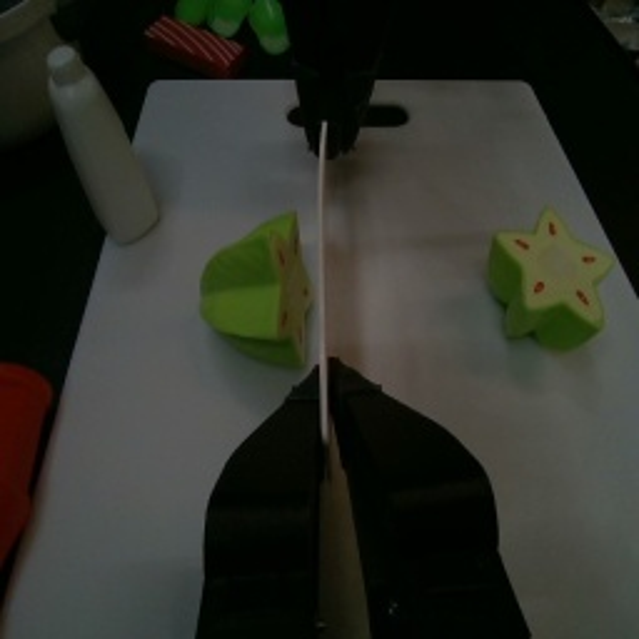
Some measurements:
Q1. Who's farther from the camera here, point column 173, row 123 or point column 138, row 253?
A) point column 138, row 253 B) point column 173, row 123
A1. B) point column 173, row 123

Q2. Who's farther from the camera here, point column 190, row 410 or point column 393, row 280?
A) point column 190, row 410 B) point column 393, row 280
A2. B) point column 393, row 280

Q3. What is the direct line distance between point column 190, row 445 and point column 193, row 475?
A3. 0.8cm.

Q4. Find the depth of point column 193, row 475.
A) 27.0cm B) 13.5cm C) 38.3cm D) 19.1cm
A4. B) 13.5cm

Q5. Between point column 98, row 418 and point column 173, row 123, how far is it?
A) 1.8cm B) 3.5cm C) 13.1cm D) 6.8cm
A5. C) 13.1cm

